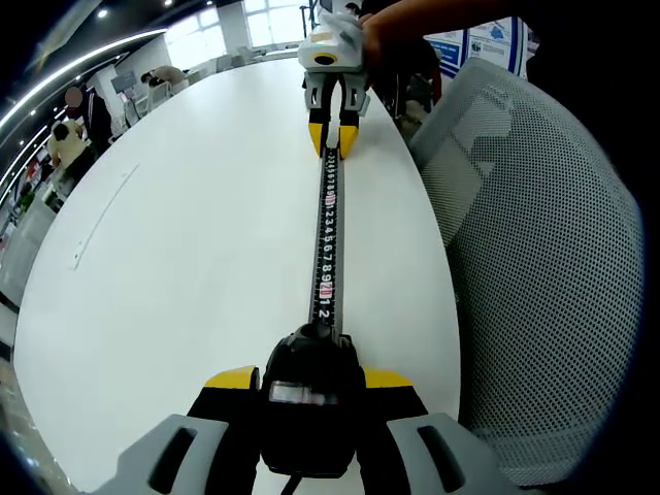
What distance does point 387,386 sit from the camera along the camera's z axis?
0.260ft

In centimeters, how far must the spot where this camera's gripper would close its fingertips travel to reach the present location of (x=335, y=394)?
4.1

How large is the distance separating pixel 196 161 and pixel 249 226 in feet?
0.722

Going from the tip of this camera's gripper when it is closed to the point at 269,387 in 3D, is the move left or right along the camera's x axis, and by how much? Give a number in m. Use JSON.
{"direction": "left", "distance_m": 0.023}

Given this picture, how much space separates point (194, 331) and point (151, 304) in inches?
2.87

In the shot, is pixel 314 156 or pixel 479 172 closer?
pixel 479 172

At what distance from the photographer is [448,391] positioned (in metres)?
0.134

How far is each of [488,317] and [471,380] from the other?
6.2 centimetres

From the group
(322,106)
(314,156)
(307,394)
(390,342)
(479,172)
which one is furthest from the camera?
(314,156)

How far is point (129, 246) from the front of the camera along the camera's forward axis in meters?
0.232

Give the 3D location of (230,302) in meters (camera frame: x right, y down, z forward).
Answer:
(-0.079, 0.037, 0.185)

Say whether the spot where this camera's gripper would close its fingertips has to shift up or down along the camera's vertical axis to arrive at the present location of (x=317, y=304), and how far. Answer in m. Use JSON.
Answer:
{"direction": "up", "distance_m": 0.024}

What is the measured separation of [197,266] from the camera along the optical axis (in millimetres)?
207

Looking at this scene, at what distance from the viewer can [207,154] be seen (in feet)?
1.070

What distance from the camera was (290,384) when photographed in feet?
0.256

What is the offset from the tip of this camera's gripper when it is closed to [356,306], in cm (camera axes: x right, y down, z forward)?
(2.8, -2.1, 6.2)

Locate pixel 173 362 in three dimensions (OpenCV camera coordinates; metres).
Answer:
(-0.135, 0.094, 0.156)

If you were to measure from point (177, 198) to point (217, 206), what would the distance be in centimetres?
8.9

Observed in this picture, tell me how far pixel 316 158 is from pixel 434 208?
178 millimetres

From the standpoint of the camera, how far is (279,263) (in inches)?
7.98

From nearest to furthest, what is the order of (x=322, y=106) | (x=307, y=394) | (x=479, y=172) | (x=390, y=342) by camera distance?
(x=307, y=394), (x=390, y=342), (x=479, y=172), (x=322, y=106)

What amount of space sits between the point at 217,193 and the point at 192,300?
15.1cm

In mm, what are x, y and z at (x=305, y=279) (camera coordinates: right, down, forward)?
(-11, 16, 193)

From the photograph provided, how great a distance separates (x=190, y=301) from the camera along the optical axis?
0.187 metres

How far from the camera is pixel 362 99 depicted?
221mm

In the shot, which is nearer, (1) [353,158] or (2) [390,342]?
(2) [390,342]

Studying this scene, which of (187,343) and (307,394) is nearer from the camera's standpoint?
(307,394)
